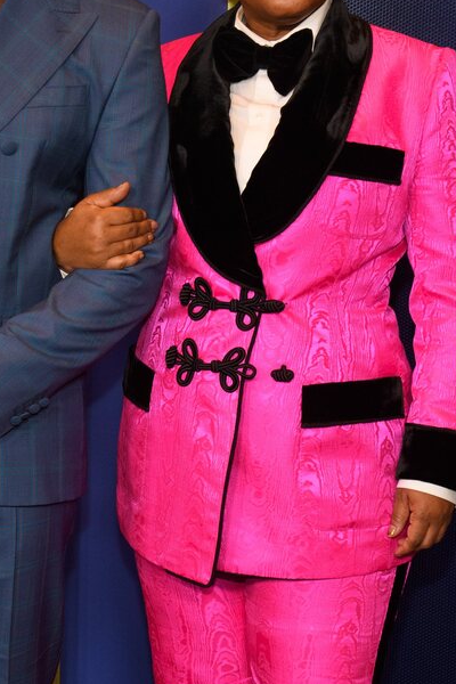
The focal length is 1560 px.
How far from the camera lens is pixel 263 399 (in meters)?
2.14

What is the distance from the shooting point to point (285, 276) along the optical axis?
2157 millimetres

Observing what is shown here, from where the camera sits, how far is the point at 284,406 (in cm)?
214

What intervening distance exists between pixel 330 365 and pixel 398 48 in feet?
1.50

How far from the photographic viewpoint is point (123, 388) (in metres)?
2.40

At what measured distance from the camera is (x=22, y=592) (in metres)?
2.06

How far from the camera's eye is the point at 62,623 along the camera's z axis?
220 centimetres

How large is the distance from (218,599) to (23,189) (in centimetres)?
65

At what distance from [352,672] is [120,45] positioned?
909 mm

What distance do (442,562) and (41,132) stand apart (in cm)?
129

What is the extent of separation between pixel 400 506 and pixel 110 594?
946mm

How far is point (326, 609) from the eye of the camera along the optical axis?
2.14m

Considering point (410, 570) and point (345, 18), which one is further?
point (410, 570)

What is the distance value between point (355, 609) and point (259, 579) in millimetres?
139

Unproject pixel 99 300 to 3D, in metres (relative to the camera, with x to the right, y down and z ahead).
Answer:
(-0.17, -0.05, 2.01)

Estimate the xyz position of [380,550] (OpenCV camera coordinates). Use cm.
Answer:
(21, 29, 217)

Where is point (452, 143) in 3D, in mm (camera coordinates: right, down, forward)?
(305, -270, 2191)

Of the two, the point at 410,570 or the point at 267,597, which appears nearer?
the point at 267,597

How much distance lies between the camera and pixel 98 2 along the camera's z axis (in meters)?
2.13

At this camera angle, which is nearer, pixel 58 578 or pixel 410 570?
pixel 58 578

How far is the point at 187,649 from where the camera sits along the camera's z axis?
2.25 metres
